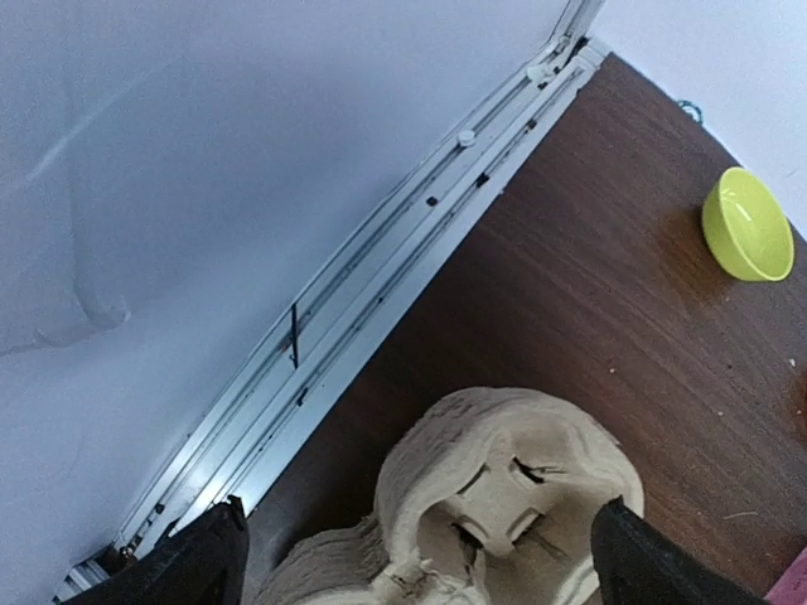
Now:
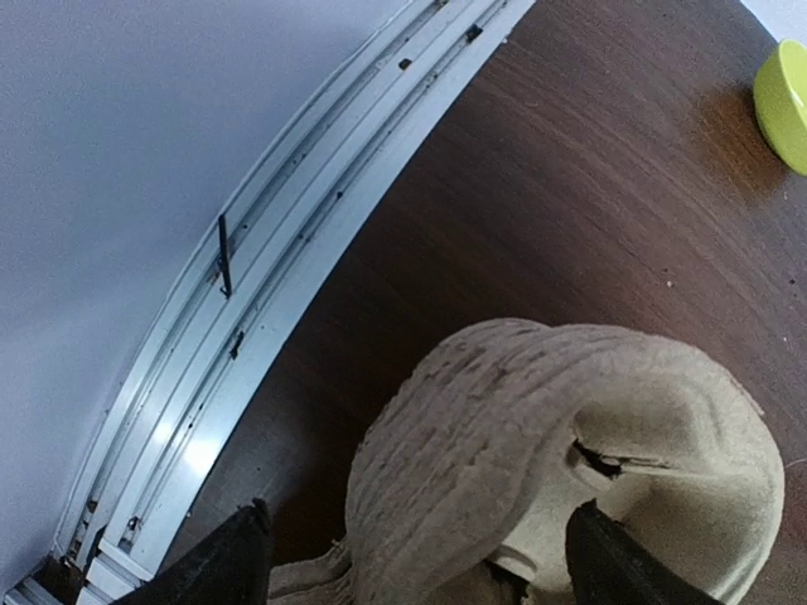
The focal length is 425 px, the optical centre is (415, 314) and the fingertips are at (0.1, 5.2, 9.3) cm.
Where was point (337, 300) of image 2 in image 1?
[377, 372]
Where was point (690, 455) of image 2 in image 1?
[571, 461]
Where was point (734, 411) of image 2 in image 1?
[595, 438]
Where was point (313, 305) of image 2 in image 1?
[360, 374]
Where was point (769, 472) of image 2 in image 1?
[627, 480]
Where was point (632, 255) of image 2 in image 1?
[582, 349]
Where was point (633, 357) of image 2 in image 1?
[533, 402]
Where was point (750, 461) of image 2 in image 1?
[611, 470]
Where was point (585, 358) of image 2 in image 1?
[507, 401]
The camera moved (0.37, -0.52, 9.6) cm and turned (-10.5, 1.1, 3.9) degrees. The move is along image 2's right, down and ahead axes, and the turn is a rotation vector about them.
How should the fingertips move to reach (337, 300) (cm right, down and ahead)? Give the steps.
Same point in image 1: (377, 372)
Lens distortion: small
With the camera's turn undone = (377, 372) rotated by (10.5, -1.1, -3.9) degrees = (370, 297)
Parallax in x = 370 - 337 = 33 px
Pixels from centre = 370 - 415 = -45 px
Depth = (focal length * move right - pixels from centre * move ahead) / parallax = (425 * 0.37 - (-45) * 9.6) / 33 = (157.25 - (-432)) / 33 = 589.25 / 33 = 17.9 cm
Right of the camera = (x - centre x) * depth / focal length = (337 - 415) * 17.9 / 425 = -3.3 cm
Down from the camera = (y - centre y) * depth / focal length = (300 - 314) * 17.9 / 425 = -0.6 cm
Offset = (right, down, depth) - fingertips = (-3.3, -0.6, 17.9) - (0.1, 5.2, 9.3) = (-3.4, -5.8, 8.6) cm
Would the fingertips close on that exact spot? no
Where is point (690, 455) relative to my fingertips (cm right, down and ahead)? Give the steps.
Same point in image 1: (571, 461)
Lens distortion: too large to triangulate
Depth by eye: about 8.1 cm
Right of the camera: about 6.4 cm
Down from the camera: about 3.3 cm
Offset = (right, down, depth) - fingertips = (6.4, 3.3, 8.1) - (0.1, 5.2, 9.3) = (6.3, -1.9, -1.2) cm
Would the fingertips close on that exact spot? no
